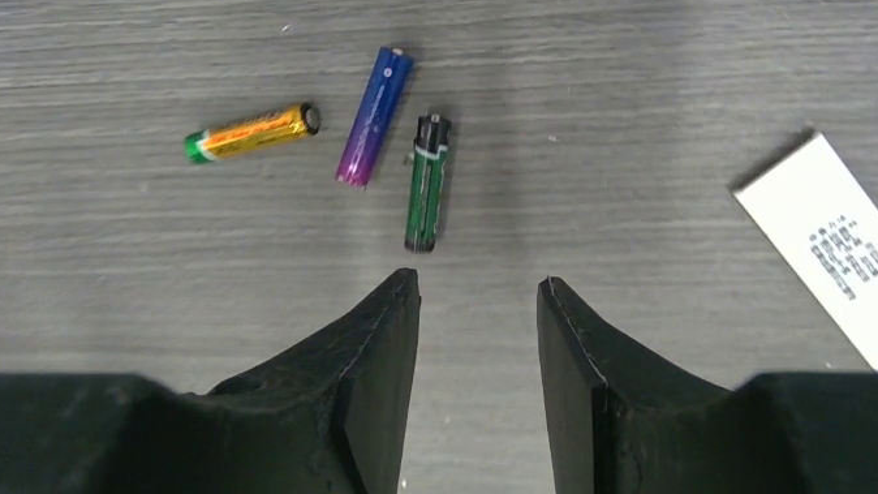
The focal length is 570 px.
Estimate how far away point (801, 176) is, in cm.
16.4
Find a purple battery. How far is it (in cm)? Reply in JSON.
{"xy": [386, 85], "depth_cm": 16.4}
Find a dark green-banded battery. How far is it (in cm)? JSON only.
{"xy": [433, 128], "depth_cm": 16.7}
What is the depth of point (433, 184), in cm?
17.2
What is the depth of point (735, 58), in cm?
15.9
